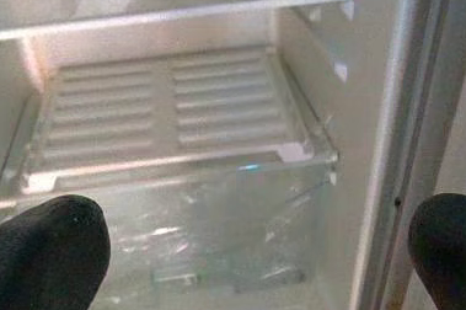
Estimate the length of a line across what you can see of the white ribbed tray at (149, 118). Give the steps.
Actual size ≈ 30.1 cm
Opposite edges: (34, 133), (292, 100)
Apparent size = √((292 - 34)² + (133 - 100)²) = 260 px
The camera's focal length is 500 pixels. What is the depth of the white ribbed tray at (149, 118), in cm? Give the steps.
Distance from the camera = focal length × actual size / apparent size = 500 × 30.1 / 260 = 57.9 cm
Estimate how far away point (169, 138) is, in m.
0.550
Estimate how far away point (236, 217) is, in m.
0.608
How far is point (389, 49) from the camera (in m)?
0.390
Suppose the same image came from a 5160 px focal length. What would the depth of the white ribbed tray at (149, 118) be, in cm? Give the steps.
Distance from the camera = focal length × actual size / apparent size = 5160 × 30.1 / 260 = 597.4 cm
